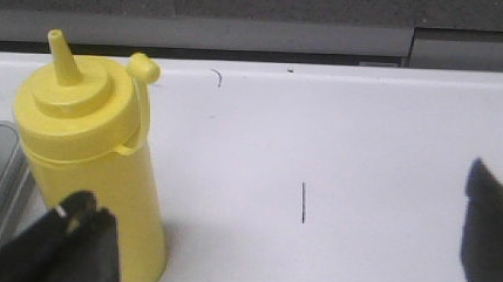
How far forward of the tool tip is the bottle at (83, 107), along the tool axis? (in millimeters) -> approximately 153 millimeters
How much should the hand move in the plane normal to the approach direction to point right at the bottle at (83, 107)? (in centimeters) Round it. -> left by 9 centimeters, then down by 4 centimeters
